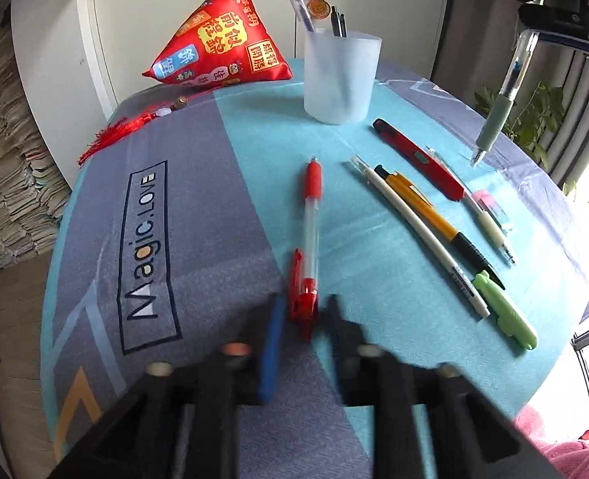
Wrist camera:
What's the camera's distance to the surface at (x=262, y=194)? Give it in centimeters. Looks like 17.6 centimeters.
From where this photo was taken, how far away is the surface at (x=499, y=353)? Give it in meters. That's 0.103 meters.
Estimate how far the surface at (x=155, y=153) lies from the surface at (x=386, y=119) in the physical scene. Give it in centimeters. It's about 25.4 centimeters.
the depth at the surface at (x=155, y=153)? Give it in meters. Estimated at 0.213 meters.
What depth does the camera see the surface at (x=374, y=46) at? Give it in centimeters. 17.7 centimeters from the camera.
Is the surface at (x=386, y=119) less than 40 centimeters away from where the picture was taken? Yes
